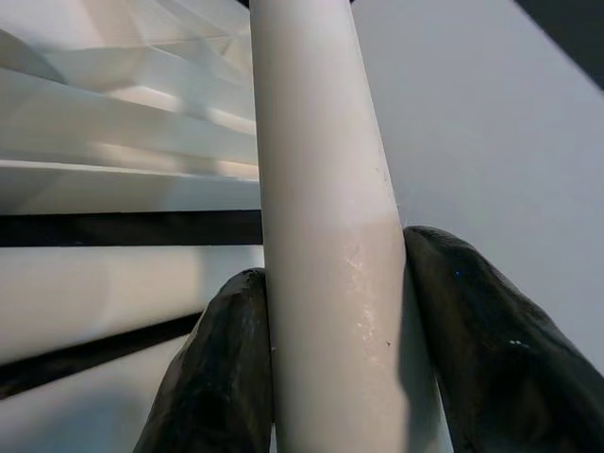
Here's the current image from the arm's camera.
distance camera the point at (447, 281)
around 67 millimeters
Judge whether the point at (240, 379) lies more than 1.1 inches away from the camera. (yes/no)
yes
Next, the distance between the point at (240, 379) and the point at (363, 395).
around 23 millimeters
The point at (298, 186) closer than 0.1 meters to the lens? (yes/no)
yes
